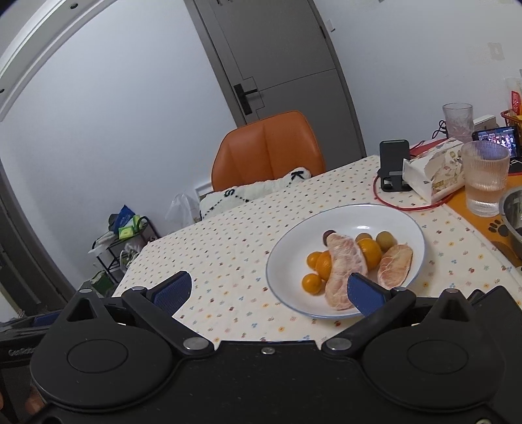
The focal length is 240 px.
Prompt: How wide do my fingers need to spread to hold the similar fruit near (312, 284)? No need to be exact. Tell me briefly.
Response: Roughly 3 centimeters.

